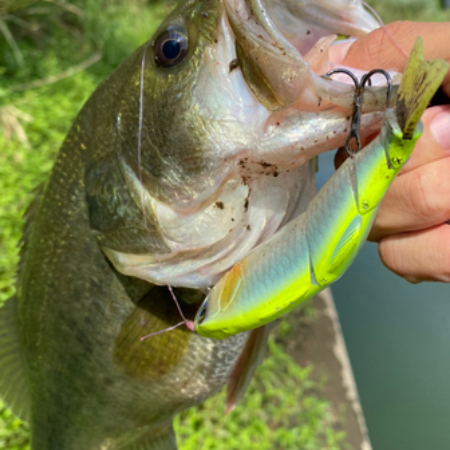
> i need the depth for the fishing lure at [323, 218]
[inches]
7.1 in.
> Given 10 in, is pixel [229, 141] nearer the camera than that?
Yes.
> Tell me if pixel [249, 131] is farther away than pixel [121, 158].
No.
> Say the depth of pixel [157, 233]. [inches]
8.9 in.
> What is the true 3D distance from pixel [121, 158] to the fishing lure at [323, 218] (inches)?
3.8 in.
